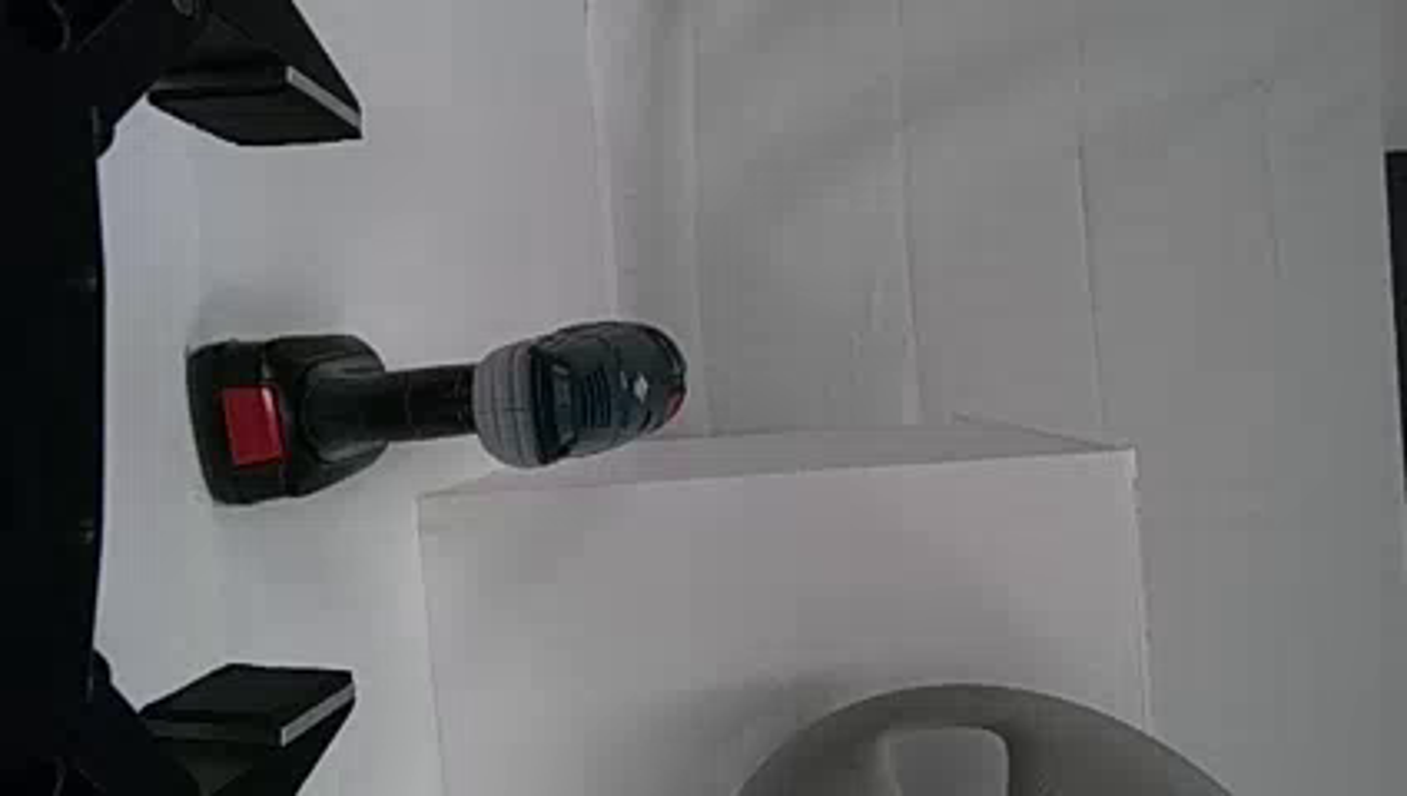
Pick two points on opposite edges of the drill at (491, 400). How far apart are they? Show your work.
Physical span ≈ 18.8 cm
Edge pixels: (194, 426), (684, 384)
Apparent span = √((684 − 194)² + (426 − 384)²) = 492 px
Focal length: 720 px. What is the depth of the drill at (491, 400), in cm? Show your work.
Depth = focal length × physical span / apparent span = 720 × 18.8 / 492 = 27.5 cm
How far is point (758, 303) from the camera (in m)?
0.967
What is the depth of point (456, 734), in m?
0.424
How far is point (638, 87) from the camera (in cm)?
97.5
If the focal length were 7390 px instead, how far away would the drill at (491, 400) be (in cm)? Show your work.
Depth = focal length × physical span / apparent span = 7390 × 18.8 / 492 = 282.4 cm
